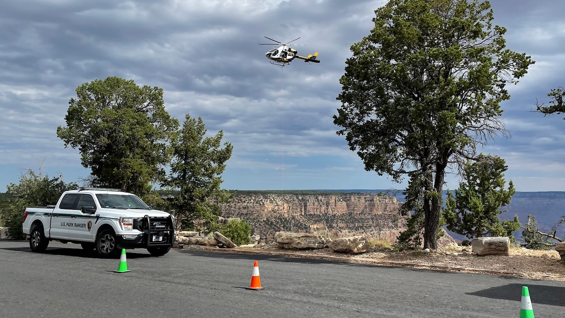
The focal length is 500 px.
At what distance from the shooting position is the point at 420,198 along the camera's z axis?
62.2ft

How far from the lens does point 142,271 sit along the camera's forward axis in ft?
40.2

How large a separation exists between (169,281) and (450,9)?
13.8 metres

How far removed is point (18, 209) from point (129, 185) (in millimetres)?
6240

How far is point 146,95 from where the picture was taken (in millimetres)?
32437

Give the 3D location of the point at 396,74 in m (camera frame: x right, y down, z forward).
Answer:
(3.82, -2.84, 16.84)

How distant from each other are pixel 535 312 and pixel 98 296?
7.20 meters

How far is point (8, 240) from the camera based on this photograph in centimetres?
2555

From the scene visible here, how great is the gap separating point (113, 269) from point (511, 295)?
9.05m

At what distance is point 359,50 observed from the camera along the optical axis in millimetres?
18711

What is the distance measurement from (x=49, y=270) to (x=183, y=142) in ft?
70.9

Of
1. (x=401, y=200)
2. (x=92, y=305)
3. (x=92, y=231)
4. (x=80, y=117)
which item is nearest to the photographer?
(x=92, y=305)

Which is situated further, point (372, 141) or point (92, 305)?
point (372, 141)

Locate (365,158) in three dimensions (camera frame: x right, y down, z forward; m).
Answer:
(3.04, -0.04, 18.44)

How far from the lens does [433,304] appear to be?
27.4 ft

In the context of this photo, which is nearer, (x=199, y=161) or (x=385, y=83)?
(x=385, y=83)

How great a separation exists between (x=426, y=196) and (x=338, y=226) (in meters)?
51.0

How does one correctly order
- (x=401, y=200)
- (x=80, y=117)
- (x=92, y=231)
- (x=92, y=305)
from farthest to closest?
(x=80, y=117)
(x=401, y=200)
(x=92, y=231)
(x=92, y=305)

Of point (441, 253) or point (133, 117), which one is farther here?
point (133, 117)

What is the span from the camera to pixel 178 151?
3356 cm

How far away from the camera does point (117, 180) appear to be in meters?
31.4

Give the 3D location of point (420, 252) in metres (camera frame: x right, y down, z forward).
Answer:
(4.54, 3.08, 16.66)

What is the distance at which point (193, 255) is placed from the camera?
17.0 meters
